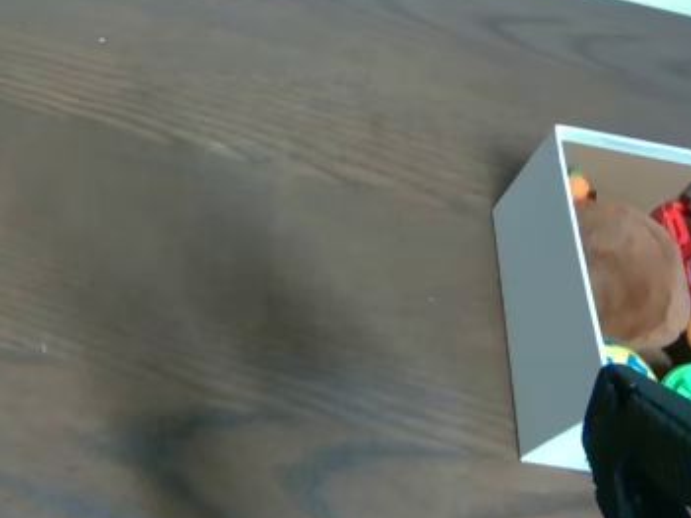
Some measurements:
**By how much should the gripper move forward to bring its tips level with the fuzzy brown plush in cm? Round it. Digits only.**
25

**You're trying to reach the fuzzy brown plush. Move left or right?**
right

